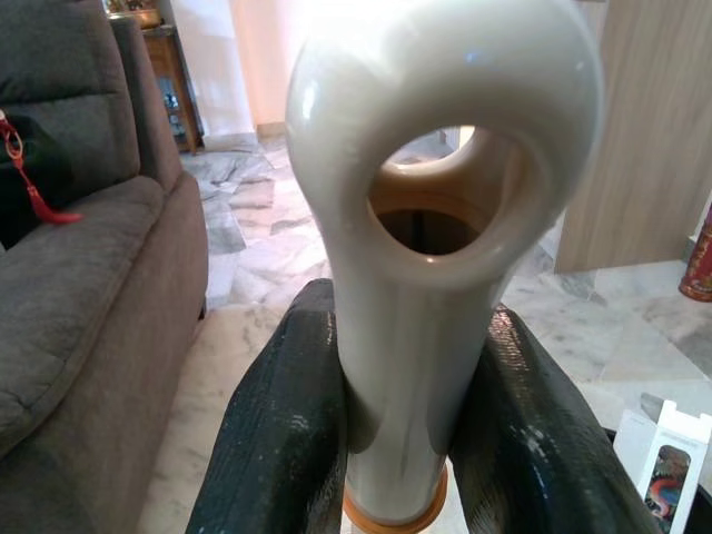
how far is pixel 27,51 from pixel 399,119 in real life
Answer: 105 centimetres.
Straight-line distance, pixel 60,368 to pixel 176,471?
Answer: 50 centimetres.
Please tell me whether pixel 60,368 or pixel 176,471 is farther from the camera.
Answer: Pixel 176,471.
